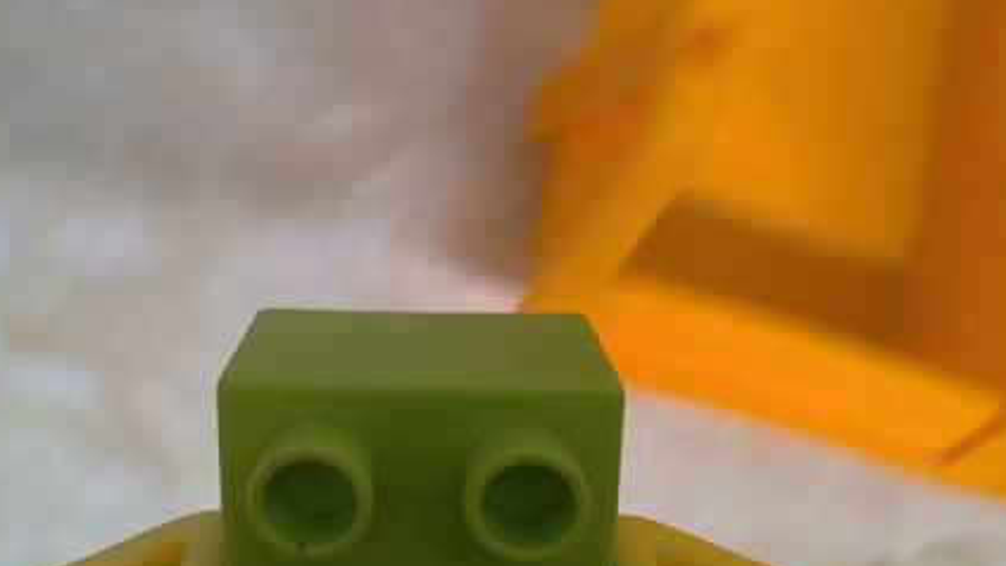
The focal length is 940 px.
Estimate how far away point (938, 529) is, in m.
0.241
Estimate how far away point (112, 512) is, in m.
0.197
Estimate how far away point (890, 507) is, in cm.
23.9
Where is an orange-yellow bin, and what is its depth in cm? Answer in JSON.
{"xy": [864, 129], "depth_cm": 24.0}
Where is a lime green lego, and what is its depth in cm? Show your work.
Position in the image: (419, 462)
Edge pixels: (224, 550), (614, 550)
Apparent span = 614 - 224 = 390 px
Real span ~ 3.0 cm
Distance = focal length * real span / apparent span = 940 * 3.0 / 390 = 7.2 cm
